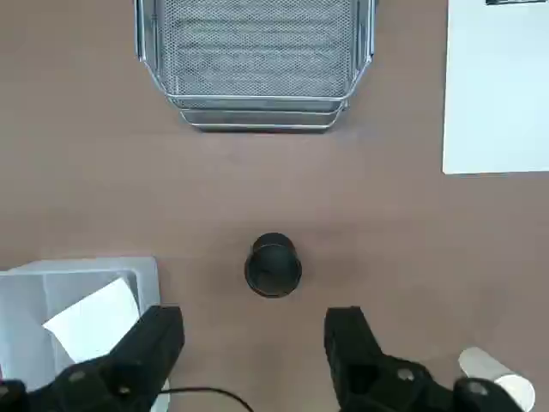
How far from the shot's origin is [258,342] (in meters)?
0.641

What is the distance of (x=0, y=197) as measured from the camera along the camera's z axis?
0.600 metres

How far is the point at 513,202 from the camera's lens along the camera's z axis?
0.604 meters

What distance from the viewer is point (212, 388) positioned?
648mm

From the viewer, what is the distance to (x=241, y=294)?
0.627m

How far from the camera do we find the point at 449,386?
0.657m

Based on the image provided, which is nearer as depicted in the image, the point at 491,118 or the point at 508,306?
the point at 491,118

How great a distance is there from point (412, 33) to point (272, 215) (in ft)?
1.294

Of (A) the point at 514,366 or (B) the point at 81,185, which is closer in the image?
(B) the point at 81,185

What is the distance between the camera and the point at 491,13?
0.557 metres

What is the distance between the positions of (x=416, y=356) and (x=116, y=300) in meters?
0.590

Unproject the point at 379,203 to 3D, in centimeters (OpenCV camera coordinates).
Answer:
(18.6, -1.0, 60.3)

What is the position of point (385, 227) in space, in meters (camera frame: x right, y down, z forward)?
(0.199, 0.034, 0.610)

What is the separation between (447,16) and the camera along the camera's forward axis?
1.833 feet

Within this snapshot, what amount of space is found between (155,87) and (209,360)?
518 millimetres

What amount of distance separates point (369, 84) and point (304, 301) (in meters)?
0.411

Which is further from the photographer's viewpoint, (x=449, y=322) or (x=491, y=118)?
(x=449, y=322)

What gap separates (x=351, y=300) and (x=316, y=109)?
36.4 cm

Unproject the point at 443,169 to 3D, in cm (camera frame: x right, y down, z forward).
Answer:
(29.9, -7.2, 59.5)

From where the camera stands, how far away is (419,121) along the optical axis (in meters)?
0.583

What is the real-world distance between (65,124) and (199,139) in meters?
0.239
